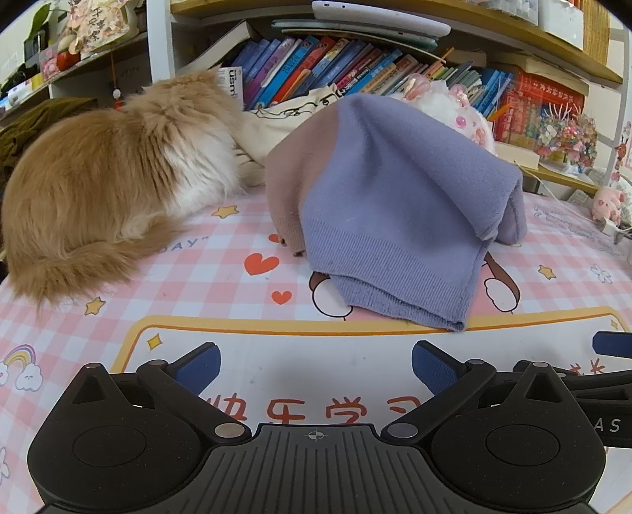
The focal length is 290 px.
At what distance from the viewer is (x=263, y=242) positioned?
1.004ft

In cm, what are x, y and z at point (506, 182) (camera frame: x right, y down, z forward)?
(14.7, -6.9, 18.8)

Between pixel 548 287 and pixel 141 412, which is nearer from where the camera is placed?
pixel 141 412

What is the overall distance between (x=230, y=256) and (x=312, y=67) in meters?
0.400

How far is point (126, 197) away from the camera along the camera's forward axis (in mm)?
279

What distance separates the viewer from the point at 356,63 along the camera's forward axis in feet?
1.407

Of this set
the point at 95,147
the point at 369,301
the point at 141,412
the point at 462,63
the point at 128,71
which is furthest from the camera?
the point at 128,71

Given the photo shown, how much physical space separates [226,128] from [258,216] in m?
0.158

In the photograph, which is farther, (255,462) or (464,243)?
(464,243)

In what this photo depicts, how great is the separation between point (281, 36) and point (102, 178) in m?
0.424

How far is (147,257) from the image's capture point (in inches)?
11.20

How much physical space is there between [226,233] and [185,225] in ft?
0.206

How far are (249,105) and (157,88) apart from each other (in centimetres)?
23.6

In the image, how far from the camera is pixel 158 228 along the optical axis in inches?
11.65

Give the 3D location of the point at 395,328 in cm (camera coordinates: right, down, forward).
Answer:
(6.0, 4.3, 21.7)

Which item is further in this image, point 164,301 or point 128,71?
point 128,71

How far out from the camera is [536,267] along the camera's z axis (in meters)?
0.274

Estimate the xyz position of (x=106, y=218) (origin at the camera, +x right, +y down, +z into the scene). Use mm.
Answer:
(-235, -59, 263)

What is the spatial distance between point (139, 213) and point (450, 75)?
1.857ft

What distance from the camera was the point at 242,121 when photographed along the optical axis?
0.428 meters

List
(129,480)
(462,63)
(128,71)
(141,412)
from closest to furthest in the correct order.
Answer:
1. (129,480)
2. (141,412)
3. (462,63)
4. (128,71)

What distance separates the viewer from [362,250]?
23.5 centimetres

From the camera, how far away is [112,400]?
0.200 feet
